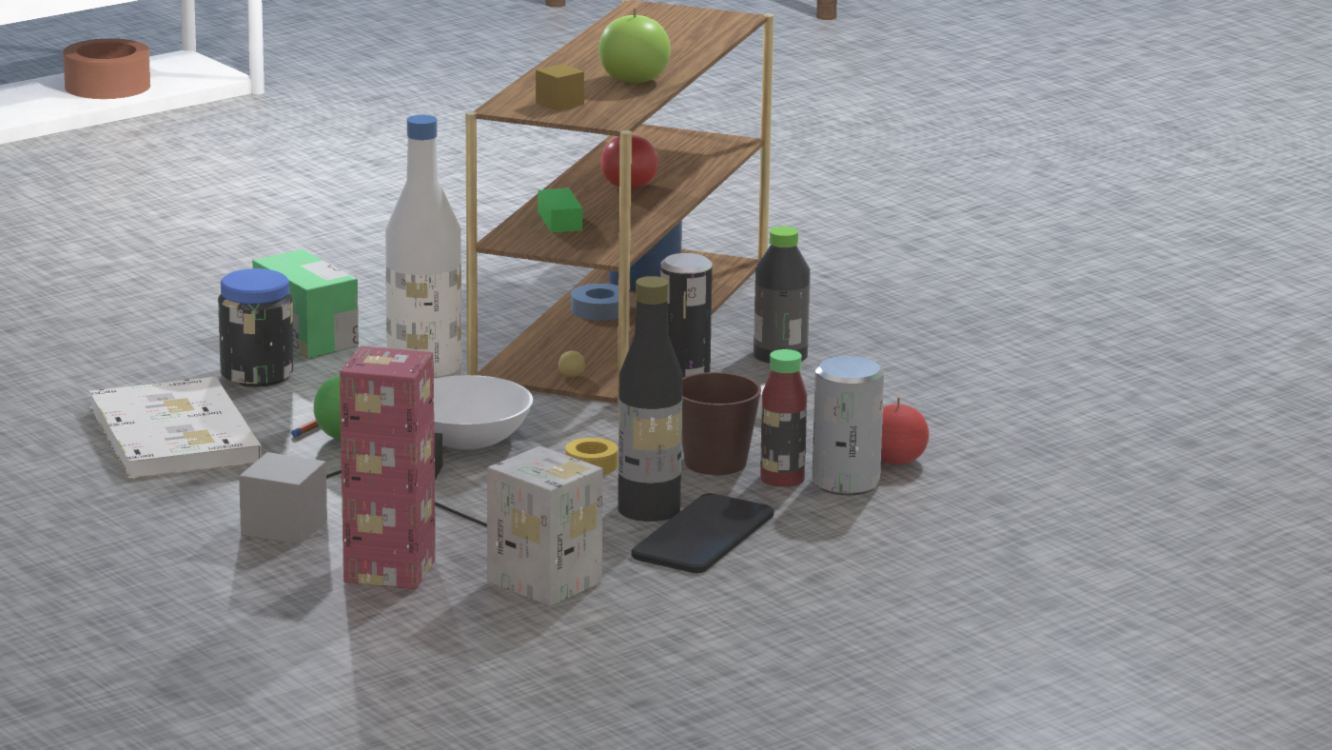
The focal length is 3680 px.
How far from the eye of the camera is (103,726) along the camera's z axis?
3.081 m

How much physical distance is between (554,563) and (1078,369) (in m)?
0.804

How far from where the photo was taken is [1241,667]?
3.217 metres

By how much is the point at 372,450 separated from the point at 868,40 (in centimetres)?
186.7

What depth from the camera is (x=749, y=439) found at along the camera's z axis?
3601 millimetres

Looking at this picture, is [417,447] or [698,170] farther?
[698,170]

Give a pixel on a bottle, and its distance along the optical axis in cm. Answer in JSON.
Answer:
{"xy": [424, 259], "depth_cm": 367.4}

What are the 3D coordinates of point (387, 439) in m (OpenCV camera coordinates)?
(-0.249, 0.057, 3.294)

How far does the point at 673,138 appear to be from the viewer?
13.486ft

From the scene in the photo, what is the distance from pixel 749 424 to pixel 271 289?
53.2 centimetres

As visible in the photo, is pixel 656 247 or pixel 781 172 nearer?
pixel 656 247

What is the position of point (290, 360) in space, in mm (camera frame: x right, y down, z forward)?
(-388, -15, 3809)

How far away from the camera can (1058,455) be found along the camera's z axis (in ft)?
12.003

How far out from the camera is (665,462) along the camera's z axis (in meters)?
3.474

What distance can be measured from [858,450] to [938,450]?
155mm

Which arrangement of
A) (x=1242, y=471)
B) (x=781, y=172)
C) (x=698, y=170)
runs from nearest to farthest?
(x=1242, y=471)
(x=698, y=170)
(x=781, y=172)

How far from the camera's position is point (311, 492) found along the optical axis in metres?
3.440

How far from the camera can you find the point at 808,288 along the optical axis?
386.6 centimetres
